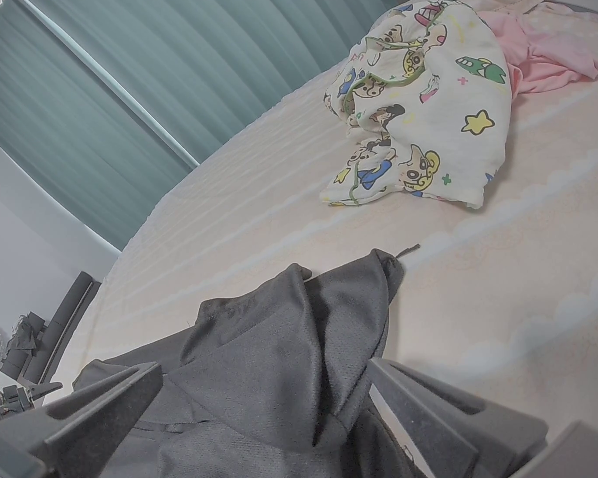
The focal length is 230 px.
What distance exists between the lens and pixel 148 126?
4.246 feet

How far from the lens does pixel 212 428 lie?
119 mm

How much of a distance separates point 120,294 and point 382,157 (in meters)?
0.718

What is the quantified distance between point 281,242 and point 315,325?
0.126m

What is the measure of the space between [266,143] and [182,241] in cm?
34.9

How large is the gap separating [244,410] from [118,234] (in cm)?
261.7

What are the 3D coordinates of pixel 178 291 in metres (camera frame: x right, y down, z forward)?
(-0.186, 0.081, 0.311)

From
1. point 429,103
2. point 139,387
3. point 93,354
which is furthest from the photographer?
point 93,354

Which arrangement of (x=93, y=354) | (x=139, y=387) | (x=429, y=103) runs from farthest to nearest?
1. (x=93, y=354)
2. (x=429, y=103)
3. (x=139, y=387)

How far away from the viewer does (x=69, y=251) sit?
158.3 centimetres

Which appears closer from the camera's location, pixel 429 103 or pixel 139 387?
pixel 139 387

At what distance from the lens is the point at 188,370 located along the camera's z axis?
0.147 m

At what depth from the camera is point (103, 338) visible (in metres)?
0.381

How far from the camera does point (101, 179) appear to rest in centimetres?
148.8

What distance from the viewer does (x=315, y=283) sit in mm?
165

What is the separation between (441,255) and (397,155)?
0.334 ft

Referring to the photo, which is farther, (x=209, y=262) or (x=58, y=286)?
(x=58, y=286)

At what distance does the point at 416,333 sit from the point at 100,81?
6.646 feet

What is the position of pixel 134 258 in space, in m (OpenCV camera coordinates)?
(-0.619, 0.067, 0.711)

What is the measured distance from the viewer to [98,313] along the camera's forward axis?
0.564 metres

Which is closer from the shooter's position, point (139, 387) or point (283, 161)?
point (139, 387)

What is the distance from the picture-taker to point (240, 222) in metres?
0.341

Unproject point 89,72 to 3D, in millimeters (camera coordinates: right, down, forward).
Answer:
(-1376, -1216, 928)
